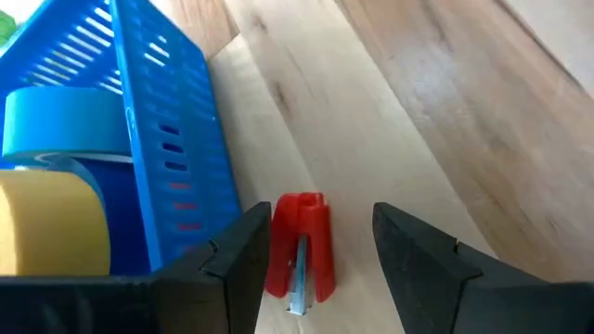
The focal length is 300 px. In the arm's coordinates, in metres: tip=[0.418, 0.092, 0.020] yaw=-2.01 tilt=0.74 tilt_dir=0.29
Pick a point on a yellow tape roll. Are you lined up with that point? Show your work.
Yellow tape roll: at (46, 227)
Where the gripper would land if lowered vertically: (330, 223)
Offset right in the image ≈ -0.058 m
Offset up in the image ≈ -0.002 m
Image right, in the arm's axes = (cos(yaw), sin(yaw)) = (cos(-2.01), sin(-2.01)) = (-0.425, -0.905)
Image up, in the arm's axes = (-sin(yaw), cos(yaw)) = (0.905, -0.425)
Move = offset right · image right + offset up · image up = -0.058 · (-0.425, -0.905) + (-0.002) · (0.905, -0.425) = (0.023, 0.053) m
New position = tip + move = (0.418, 0.092) + (0.023, 0.053) = (0.441, 0.145) m
Distance to move = √(0.023² + 0.053²) = 0.058 m
Lined up (within 0.02 m)? 0.058 ≥ 0.02, so no
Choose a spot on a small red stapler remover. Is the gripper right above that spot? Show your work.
Small red stapler remover: at (302, 245)
Where the gripper would land if lowered vertically: (330, 223)
Offset right in the image ≈ -0.010 m
Offset up in the image ≈ -0.008 m
Image right, in the arm's axes = (cos(yaw), sin(yaw)) = (cos(-2.01), sin(-2.01)) = (-0.425, -0.905)
Image up, in the arm's axes = (-sin(yaw), cos(yaw)) = (0.905, -0.425)
Move = offset right · image right + offset up · image up = -0.010 · (-0.425, -0.905) + (-0.008) · (0.905, -0.425) = (-0.003, 0.012) m
New position = tip + move = (0.418, 0.092) + (-0.003, 0.012) = (0.415, 0.104) m
Distance to move = √((-0.003)² + 0.012²) = 0.012 m
Lined up (within 0.02 m)? 0.012 < 0.02, so yes
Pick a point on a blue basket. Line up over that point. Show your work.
Blue basket: at (177, 139)
Where the gripper would land if lowered vertically: (330, 223)
Offset right in the image ≈ -0.043 m
Offset up in the image ≈ 0.030 m
Image right, in the arm's axes = (cos(yaw), sin(yaw)) = (cos(-2.01), sin(-2.01)) = (-0.425, -0.905)
Image up, in the arm's axes = (-sin(yaw), cos(yaw)) = (0.905, -0.425)
Move = offset right · image right + offset up · image up = -0.043 · (-0.425, -0.905) + 0.030 · (0.905, -0.425) = (0.045, 0.026) m
New position = tip + move = (0.418, 0.092) + (0.045, 0.026) = (0.463, 0.118) m
Distance to move = √(0.045² + 0.026²) = 0.052 m
Lined up to begin with (within 0.02 m)? 0.052 ≥ 0.02, so no
